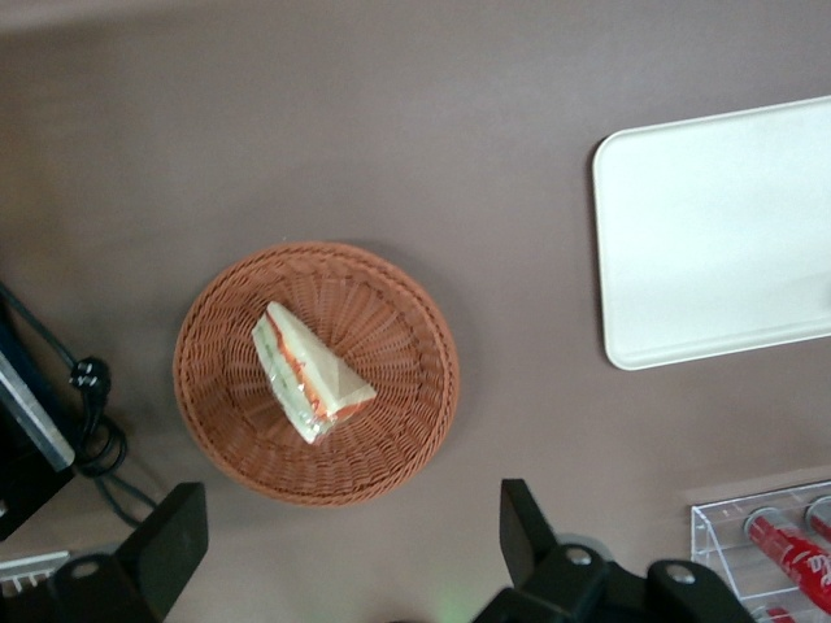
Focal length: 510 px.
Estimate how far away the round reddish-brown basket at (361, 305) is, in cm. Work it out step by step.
Actual size ≈ 28.9 cm
Opposite edges: (174, 374), (457, 374)
Apparent size = 457 - 174 = 283 px
Distance = focal length × actual size / apparent size = 510 × 28.9 / 283 = 52.1 cm
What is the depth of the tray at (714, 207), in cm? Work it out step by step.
Actual size ≈ 26.8 cm
Opposite edges: (700, 119), (739, 350)
Apparent size = √((739 - 700)² + (350 - 119)²) = 234 px
Distance = focal length × actual size / apparent size = 510 × 26.8 / 234 = 58.4 cm
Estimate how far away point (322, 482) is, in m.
0.573
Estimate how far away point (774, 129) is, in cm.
52.9
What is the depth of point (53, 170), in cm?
50.9
